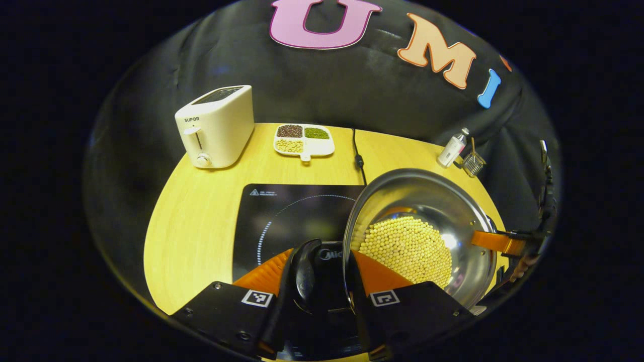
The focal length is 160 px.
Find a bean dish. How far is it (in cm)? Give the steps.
Position in the image: (303, 139)
Endpoints: (273, 143), (333, 143)
Apparent size = 333 − 273 = 60 px
True size ≈ 15.7 cm
Distance = focal length × true size / apparent size = 160 × 15.7 / 60 = 41.9 cm
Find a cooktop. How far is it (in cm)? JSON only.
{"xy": [292, 216], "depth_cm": 21.4}
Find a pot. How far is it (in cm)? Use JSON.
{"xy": [418, 226], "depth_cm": 21.5}
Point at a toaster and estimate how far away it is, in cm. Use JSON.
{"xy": [217, 125], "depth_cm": 22.0}
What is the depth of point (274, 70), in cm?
34.1
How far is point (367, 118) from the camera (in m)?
0.50
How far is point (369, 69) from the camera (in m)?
0.34
